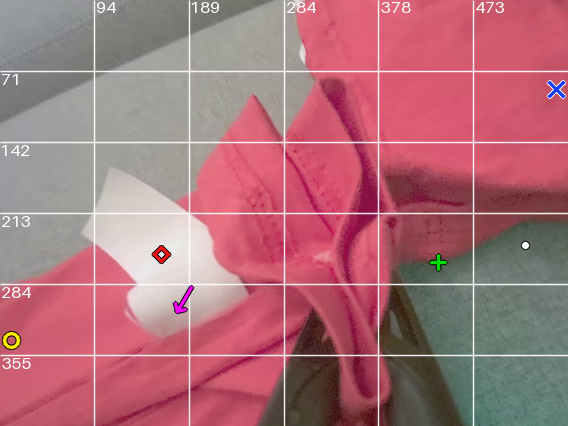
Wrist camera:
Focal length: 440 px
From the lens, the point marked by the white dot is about 143 millimetres away.
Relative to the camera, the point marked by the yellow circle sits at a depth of 163 millimetres.
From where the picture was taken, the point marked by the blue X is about 130 millimetres away.
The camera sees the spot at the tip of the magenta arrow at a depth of 132 millimetres.
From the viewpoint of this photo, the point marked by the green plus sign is 151 millimetres away.
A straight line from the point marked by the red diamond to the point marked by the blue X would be 133 millimetres long.
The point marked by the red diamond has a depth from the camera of 137 millimetres.
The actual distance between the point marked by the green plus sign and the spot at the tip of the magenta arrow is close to 89 millimetres.
